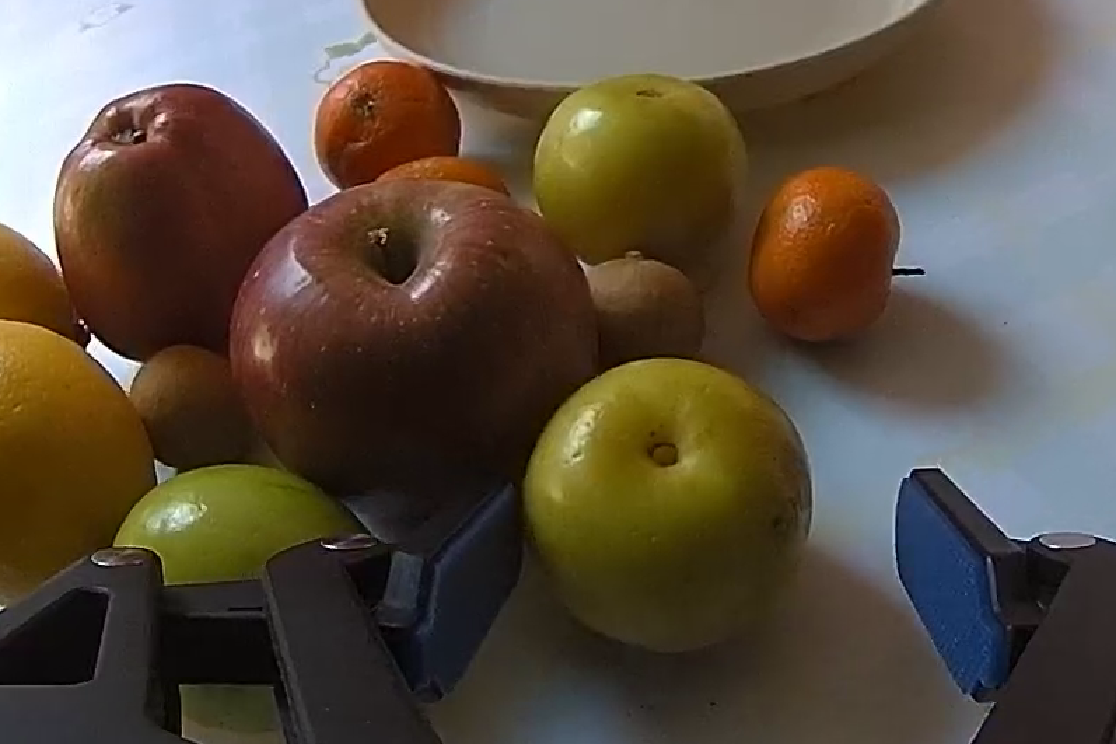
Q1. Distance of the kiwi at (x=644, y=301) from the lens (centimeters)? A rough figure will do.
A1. The kiwi at (x=644, y=301) sits about 20 cm away.

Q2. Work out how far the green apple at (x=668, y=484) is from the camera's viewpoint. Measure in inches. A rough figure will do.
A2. It's about 5 in away.

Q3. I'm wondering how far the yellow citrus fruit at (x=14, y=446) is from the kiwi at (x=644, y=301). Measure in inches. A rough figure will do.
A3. Close to 5 in.

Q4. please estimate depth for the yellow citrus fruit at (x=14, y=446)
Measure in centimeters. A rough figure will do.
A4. Approximately 15 cm.

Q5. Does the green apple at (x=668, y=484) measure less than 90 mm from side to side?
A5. Yes

